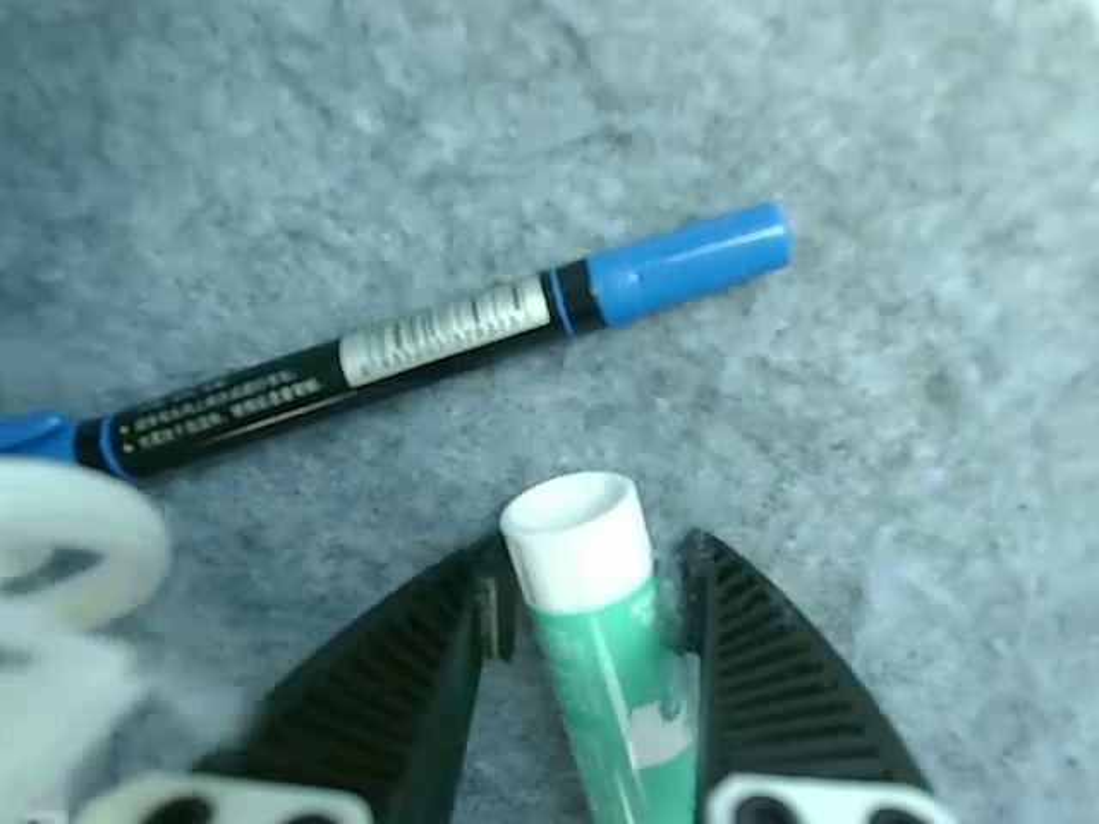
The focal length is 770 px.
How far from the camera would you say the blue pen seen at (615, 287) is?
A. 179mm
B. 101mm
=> B
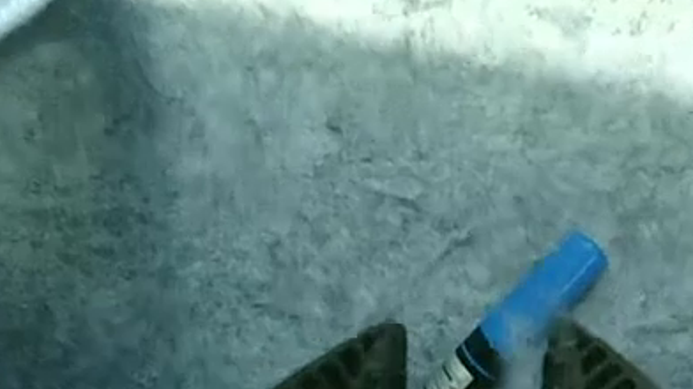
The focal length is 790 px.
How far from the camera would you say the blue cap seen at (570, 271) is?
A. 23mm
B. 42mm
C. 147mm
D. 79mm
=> C
